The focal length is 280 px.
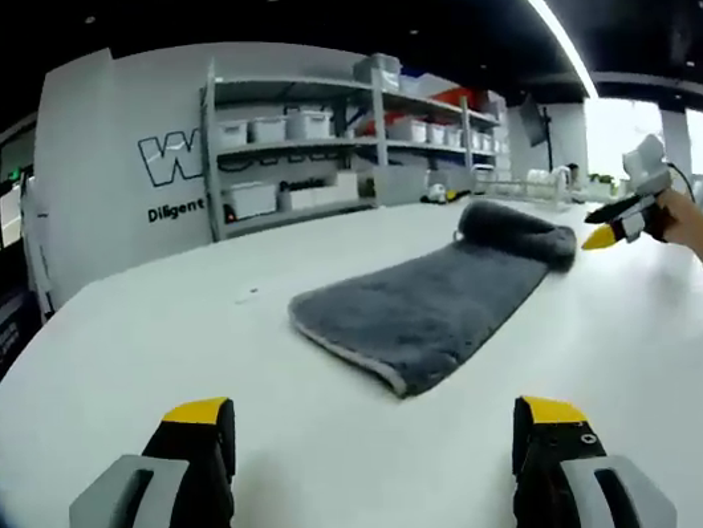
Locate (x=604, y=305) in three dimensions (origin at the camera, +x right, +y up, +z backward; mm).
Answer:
(257, -39, -199)

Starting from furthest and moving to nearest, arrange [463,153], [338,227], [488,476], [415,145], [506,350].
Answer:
[463,153]
[415,145]
[338,227]
[506,350]
[488,476]

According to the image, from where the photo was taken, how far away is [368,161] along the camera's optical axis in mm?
3087

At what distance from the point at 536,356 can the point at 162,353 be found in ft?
1.069

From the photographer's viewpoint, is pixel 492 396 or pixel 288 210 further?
pixel 288 210

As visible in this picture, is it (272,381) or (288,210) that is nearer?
(272,381)

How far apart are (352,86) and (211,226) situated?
1.766 meters

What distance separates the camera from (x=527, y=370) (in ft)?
0.492

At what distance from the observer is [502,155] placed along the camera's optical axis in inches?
170.51

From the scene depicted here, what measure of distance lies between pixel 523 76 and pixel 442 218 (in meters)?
4.768

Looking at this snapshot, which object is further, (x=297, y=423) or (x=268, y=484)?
(x=297, y=423)

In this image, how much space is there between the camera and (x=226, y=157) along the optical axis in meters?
2.110

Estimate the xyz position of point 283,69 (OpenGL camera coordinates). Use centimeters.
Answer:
(-73.7, 200.2, -234.1)

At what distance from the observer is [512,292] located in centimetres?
25.0

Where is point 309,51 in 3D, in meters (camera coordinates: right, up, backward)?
(-0.506, 2.345, -2.429)

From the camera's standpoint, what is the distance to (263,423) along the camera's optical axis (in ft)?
0.459

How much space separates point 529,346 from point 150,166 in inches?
105.12

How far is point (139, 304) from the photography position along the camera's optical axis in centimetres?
36.8

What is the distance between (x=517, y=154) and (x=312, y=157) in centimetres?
442.6

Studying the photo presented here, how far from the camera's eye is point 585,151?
138.07 inches

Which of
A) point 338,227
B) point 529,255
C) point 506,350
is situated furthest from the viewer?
point 338,227

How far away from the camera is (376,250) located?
49.9cm

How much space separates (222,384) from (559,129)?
612.9 centimetres
